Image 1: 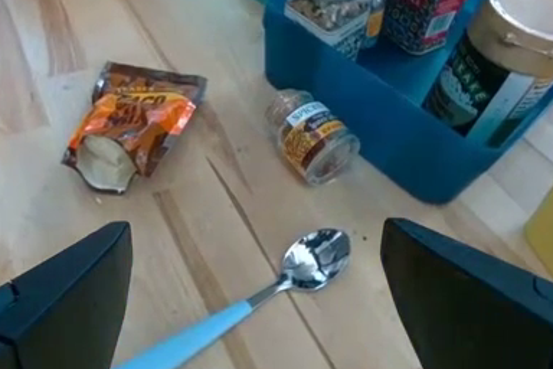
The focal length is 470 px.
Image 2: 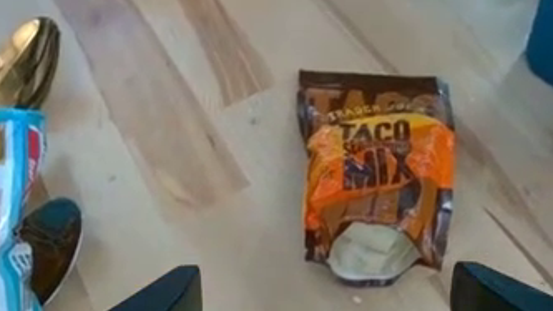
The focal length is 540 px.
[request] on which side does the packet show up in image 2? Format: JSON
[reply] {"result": "right"}
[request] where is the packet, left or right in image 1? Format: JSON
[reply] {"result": "left"}
